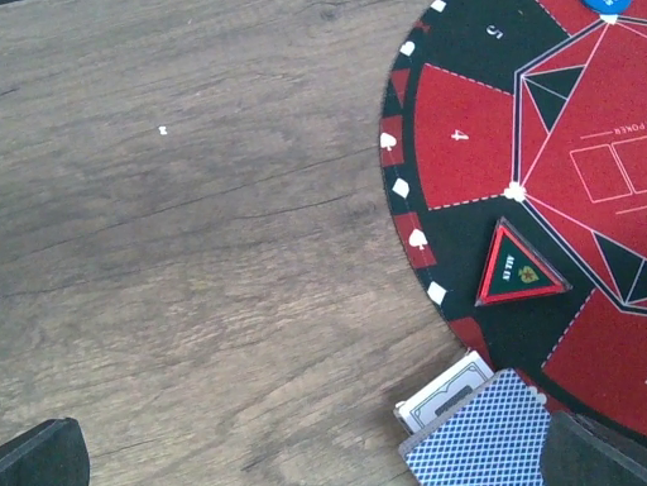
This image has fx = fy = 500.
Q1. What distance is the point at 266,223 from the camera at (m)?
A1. About 0.36m.

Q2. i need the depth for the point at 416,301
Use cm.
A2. About 35cm.

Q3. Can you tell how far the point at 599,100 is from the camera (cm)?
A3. About 42cm.

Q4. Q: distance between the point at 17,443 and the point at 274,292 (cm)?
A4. About 27cm.

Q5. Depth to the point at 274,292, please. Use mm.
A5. About 345mm.

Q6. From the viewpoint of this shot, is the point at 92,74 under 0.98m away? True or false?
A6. True.

